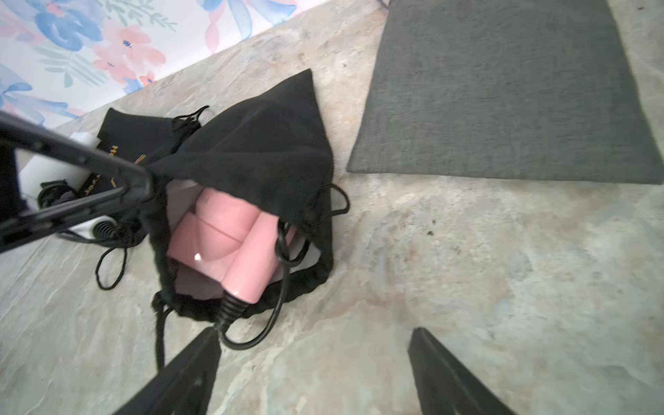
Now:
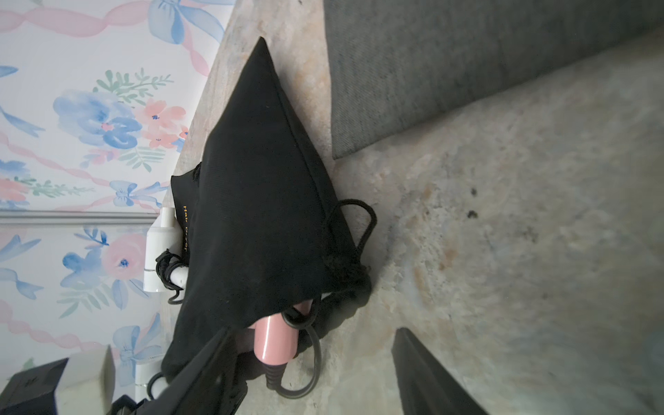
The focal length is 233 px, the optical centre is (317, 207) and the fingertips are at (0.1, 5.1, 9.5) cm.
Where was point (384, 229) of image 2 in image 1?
[370, 229]
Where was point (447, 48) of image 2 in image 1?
[445, 143]
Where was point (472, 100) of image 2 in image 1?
[447, 174]
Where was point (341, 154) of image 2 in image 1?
[355, 170]
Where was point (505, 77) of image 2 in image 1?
[465, 171]
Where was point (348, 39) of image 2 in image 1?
[388, 108]
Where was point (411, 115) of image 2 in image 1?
[413, 167]
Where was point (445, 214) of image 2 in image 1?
[415, 229]
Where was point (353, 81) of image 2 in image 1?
[384, 132]
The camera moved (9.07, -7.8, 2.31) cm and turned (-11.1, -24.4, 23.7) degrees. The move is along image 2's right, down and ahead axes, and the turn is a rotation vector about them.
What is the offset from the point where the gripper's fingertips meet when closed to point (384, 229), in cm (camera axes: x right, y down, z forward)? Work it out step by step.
Match in image 1: (370, 229)
Lens distortion: small
Corrected for the turn = (370, 229) rotated by (11.1, 24.4, -23.7) degrees = (488, 131)
Parallax in x = 488 - 384 = 104 px
Pixels from centre = 488 - 317 = 171 px
Depth = (focal length × move right - pixels from centre × move ahead) / parallax = (233 × 9.07 - 171 × 2.31) / 104 = (2113.31 - 395.01) / 104 = 1718.3 / 104 = 16.5 cm
Right of the camera = (x - centre x) × depth / focal length = (384 - 317) × 16.5 / 233 = 4.7 cm
Down from the camera = (y - centre y) × depth / focal length = (229 - 207) × 16.5 / 233 = 1.6 cm
Offset = (right, down, depth) - fingertips = (4.7, 1.6, 16.5) - (0.1, 5.1, 9.5) = (4.6, -3.5, 7.0) cm
Between the fingers? no
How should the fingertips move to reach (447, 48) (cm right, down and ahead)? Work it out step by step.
Match in image 1: (445, 143)
Lens distortion: small
Corrected for the turn = (445, 143) rotated by (11.1, 24.4, -23.7) degrees = (576, -55)
Parallax in x = 576 - 447 = 129 px
Pixels from centre = 576 - 317 = 259 px
Depth = (focal length × move right - pixels from centre × move ahead) / parallax = (233 × 9.07 - 259 × 2.31) / 129 = (2113.31 - 598.29) / 129 = 1515.02 / 129 = 11.7 cm
Right of the camera ≈ 6.6 cm
Down from the camera ≈ -7.5 cm
Offset = (right, down, depth) - fingertips = (6.6, -7.5, 11.7) - (0.1, 5.1, 9.5) = (6.5, -12.6, 2.2) cm
Between the fingers? no
